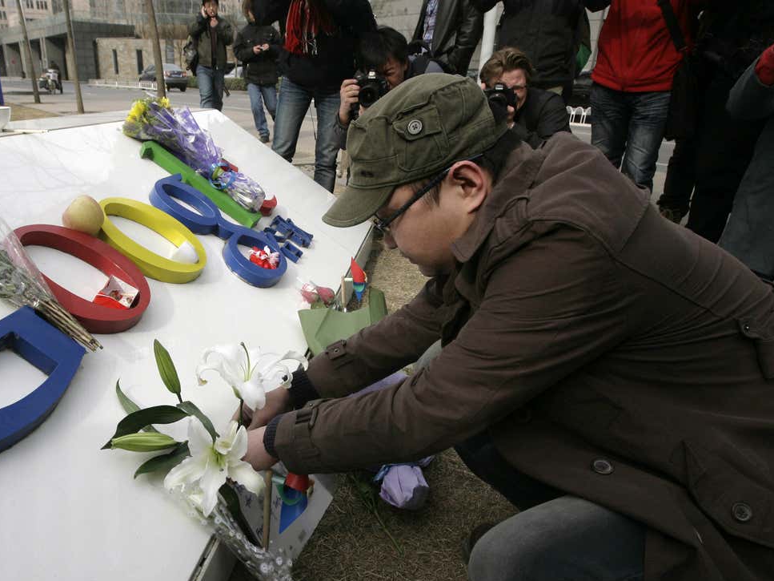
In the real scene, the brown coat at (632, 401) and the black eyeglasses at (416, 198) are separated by 35.0 cm, point to point.
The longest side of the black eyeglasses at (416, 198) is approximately 17.0 cm.
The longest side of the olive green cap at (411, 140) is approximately 24.1 cm.
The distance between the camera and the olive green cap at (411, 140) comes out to 85.0 cm.
